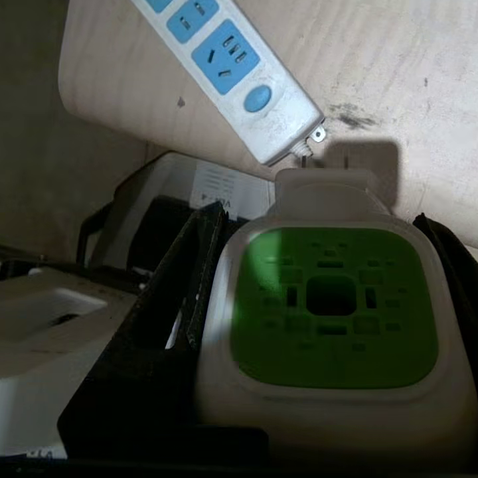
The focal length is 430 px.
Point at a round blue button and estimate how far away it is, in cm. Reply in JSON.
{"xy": [259, 97], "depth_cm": 30.4}
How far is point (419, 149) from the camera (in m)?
0.289
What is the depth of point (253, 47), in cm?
30.6
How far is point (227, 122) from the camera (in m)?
0.318
